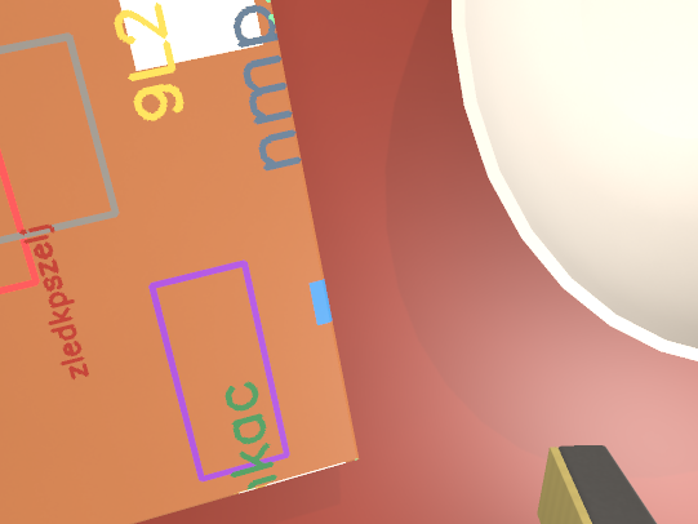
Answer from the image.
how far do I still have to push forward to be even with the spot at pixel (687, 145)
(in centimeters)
roughly 12.7 centimeters

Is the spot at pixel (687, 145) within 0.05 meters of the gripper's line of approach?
no

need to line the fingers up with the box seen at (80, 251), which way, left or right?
left

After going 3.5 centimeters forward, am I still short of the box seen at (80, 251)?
yes

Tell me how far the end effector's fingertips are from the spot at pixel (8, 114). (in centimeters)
roughly 10.0 centimeters

